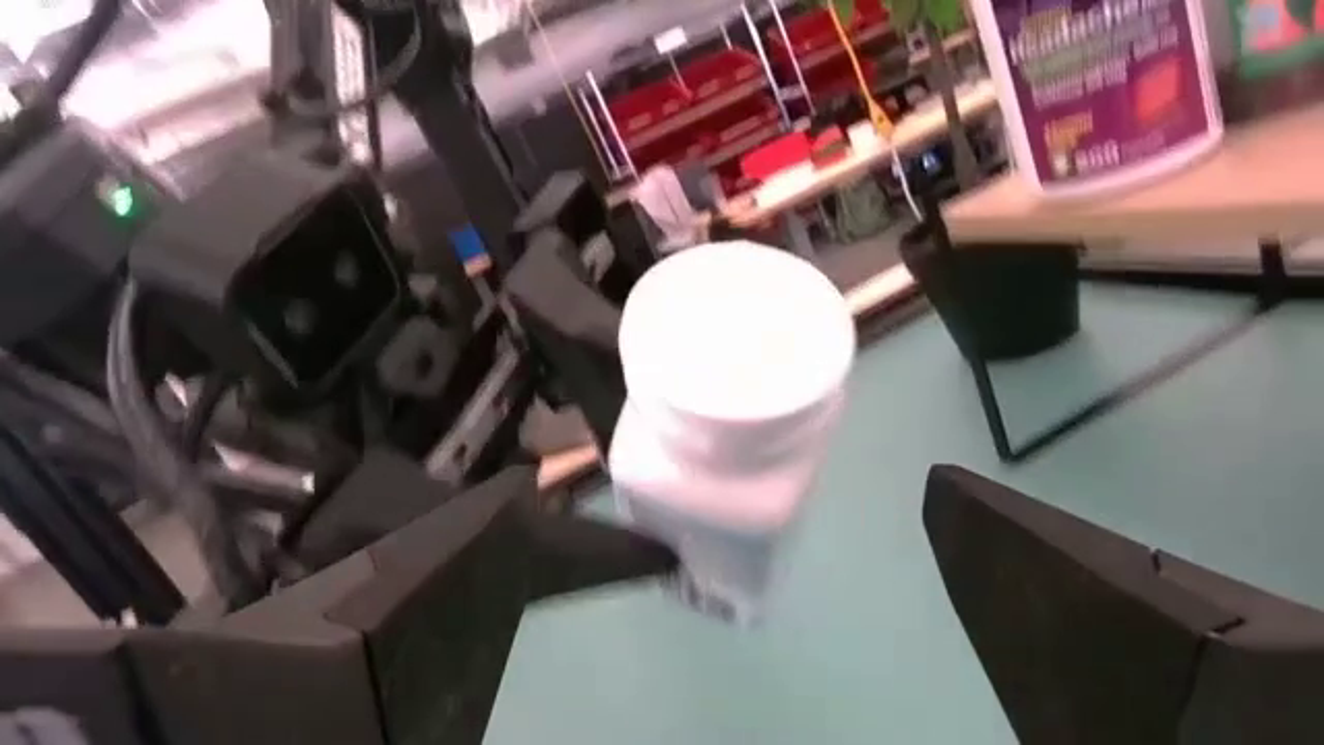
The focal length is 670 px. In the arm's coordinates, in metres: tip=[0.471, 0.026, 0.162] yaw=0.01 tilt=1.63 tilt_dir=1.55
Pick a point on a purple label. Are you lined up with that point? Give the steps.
Purple label: at (1101, 52)
Going straight down, the gripper lands at: (729, 487)
Error right in the image: about 0.158 m
Error up in the image: about 0.141 m
Image right, in the arm's axes = (cos(yaw), sin(yaw)) = (cos(0.01), sin(0.01)) = (1.000, 0.010)
Image up, in the arm's axes = (-sin(yaw), cos(yaw)) = (-0.010, 1.000)
Move = error right * image right + error up * image up = 0.158 * (1.000, 0.010) + 0.141 * (-0.010, 1.000) = (0.157, 0.143) m
New position = tip + move = (0.471, 0.026) + (0.157, 0.143) = (0.628, 0.169) m
Length of the move = sqrt(0.157^2 + 0.143^2) = 0.212 m
Lined up (within 0.02 m)? 0.212 >= 0.02, so no
